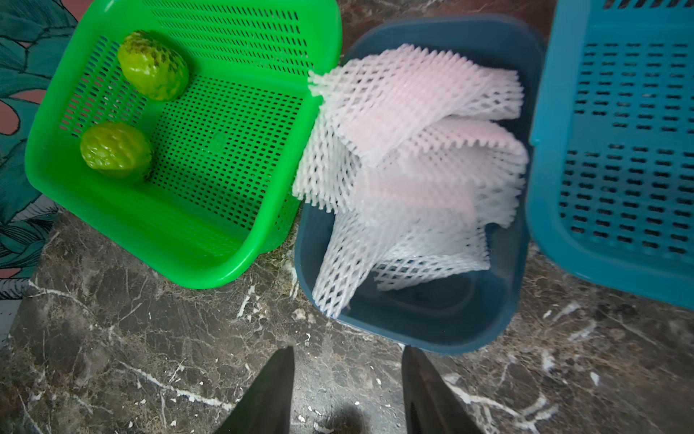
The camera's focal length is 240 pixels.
(1) How far do I shift left or right to line up with the blue basket at (611, 195)? Round it. Tell me briefly.
Solution: Should be 9 inches to the right.
(2) How far away is the green basket at (210, 213) from the hand's fingertips? Round it. Tell me briefly.
Solution: About 11 inches from the green basket at (210, 213).
(3) Would the gripper have to move left or right to meet the marble at (131, 353)? Tell me briefly.
Solution: The answer is left.
(4) how far ahead of the gripper tips is the blue basket at (611, 195) along its axis
Round it. Tell me briefly.
Solution: Close to 5 inches.
(5) Per the end effector's camera, does it need to go up or down to point at the blue basket at (611, 195)? Tell me briefly.
Solution: Up, toward the blue basket at (611, 195).
